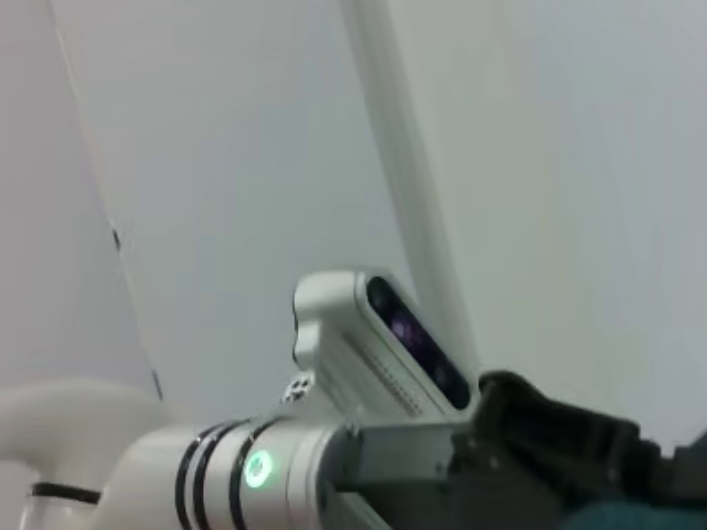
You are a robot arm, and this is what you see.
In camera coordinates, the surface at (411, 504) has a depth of 15 inches.
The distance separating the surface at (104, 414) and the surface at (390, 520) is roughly 6 inches.
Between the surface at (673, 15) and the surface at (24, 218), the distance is 35 inches.
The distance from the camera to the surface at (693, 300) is 32 inches.
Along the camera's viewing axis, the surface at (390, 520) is 15 inches out.
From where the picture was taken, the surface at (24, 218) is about 54 inches away.
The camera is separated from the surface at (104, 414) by 19 inches.
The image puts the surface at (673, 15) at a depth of 30 inches.
